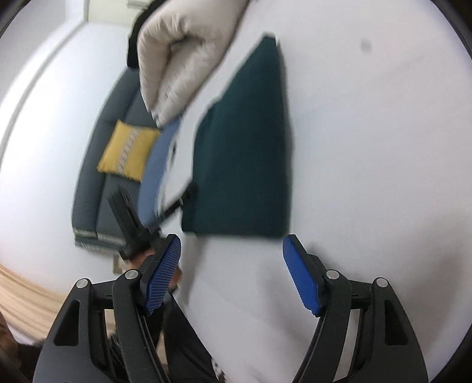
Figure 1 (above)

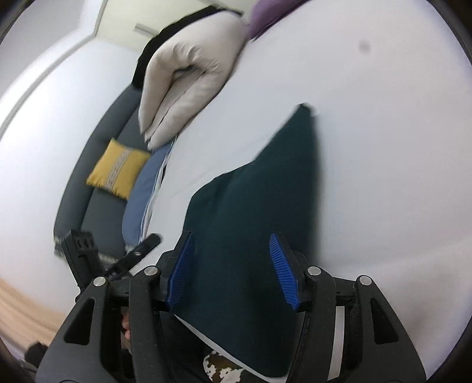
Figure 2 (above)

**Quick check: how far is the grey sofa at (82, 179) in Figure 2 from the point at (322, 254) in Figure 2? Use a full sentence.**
The direct distance between the grey sofa at (82, 179) in Figure 2 and the point at (322, 254) in Figure 2 works out to 191 centimetres.

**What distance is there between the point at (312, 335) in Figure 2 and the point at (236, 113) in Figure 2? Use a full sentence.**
In the real scene, the point at (312, 335) in Figure 2 and the point at (236, 113) in Figure 2 are separated by 42 centimetres, point to point.

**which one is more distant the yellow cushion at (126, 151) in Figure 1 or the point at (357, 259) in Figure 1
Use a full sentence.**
Of the yellow cushion at (126, 151) in Figure 1 and the point at (357, 259) in Figure 1, the more remote from the camera is the yellow cushion at (126, 151) in Figure 1.

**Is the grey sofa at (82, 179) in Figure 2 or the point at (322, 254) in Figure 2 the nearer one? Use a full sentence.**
Out of the grey sofa at (82, 179) in Figure 2 and the point at (322, 254) in Figure 2, closest to the camera is the point at (322, 254) in Figure 2.

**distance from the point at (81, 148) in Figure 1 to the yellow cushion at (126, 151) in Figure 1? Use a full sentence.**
The Euclidean distance from the point at (81, 148) in Figure 1 to the yellow cushion at (126, 151) in Figure 1 measures 81 centimetres.

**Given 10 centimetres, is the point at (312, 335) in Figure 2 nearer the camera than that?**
yes

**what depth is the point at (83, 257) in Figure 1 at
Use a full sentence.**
The depth of the point at (83, 257) in Figure 1 is 135 centimetres.

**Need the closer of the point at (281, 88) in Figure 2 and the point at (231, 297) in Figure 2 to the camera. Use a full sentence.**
Comparing how far the point at (281, 88) in Figure 2 and the point at (231, 297) in Figure 2 are from the camera, the nearer is the point at (231, 297) in Figure 2.

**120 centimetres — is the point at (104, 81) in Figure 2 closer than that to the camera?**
no

